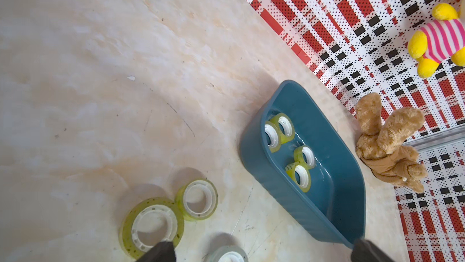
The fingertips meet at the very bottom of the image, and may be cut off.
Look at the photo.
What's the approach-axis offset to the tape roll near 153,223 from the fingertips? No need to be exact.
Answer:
65 millimeters
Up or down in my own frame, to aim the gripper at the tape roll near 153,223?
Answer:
down
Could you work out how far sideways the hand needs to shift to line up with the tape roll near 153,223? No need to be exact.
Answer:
100 millimeters to the left
